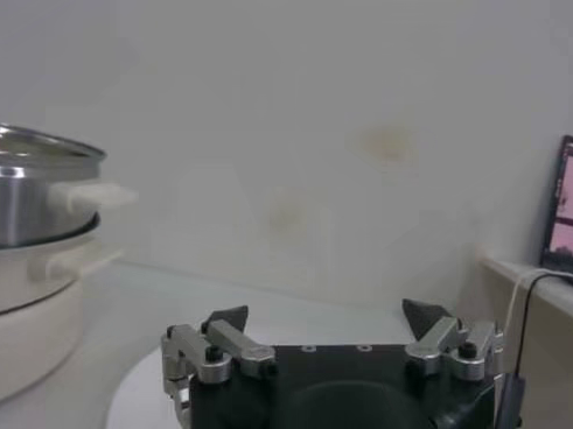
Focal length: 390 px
The surface at [138, 74] is at a depth of 0.657 m.
Seen from the camera, the surface at [538, 169] lies at a depth of 0.712 m.
Along the camera's viewing axis, the surface at [95, 265] is 0.350 m out.
The distance from the camera to the surface at [90, 189] is 0.345 m.
distance from the surface at [538, 169] to the surface at [336, 176] is roughly 0.397 m
